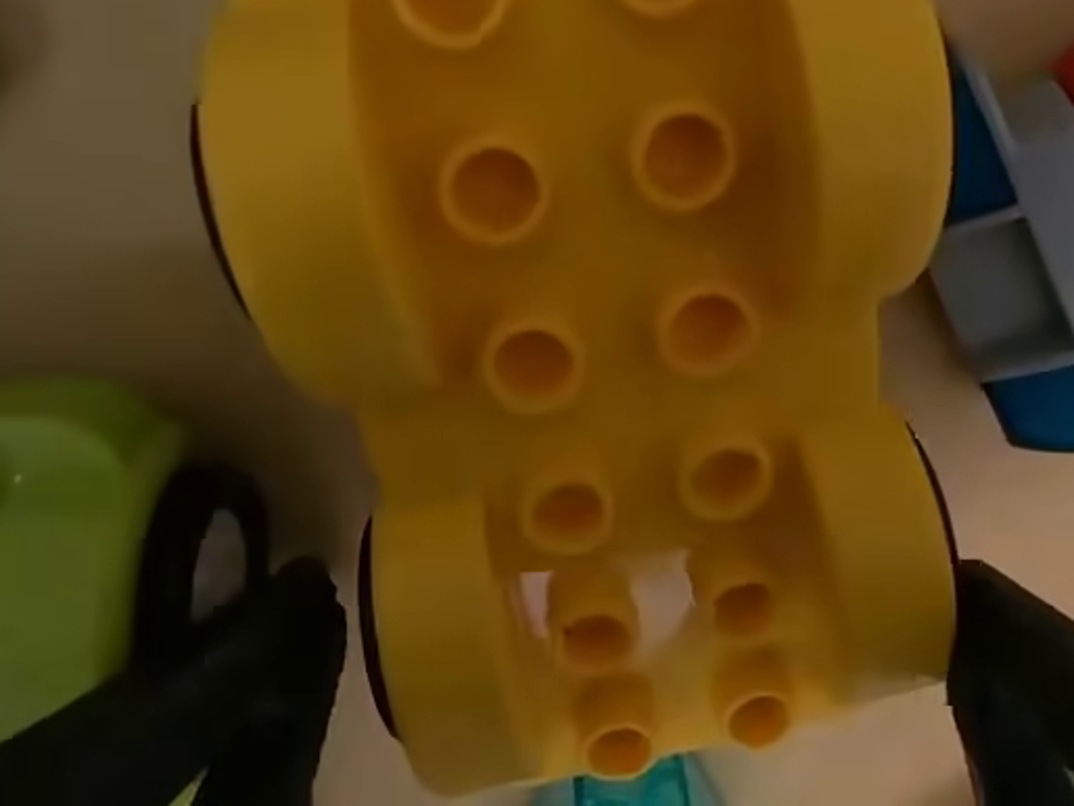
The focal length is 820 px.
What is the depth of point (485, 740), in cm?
7.7
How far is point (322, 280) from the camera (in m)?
0.060
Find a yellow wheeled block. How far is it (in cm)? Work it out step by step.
Location: (575, 143)
Opposite edges: (288, 370), (921, 264)
Size in pixels = √((921 - 288)² + (370 - 264)²) = 642 px
Real size ≈ 5.3 cm
Distance from the camera = focal length × real size / size in pixels = 820 × 5.3 / 642 = 6.8 cm
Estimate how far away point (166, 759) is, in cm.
6.2
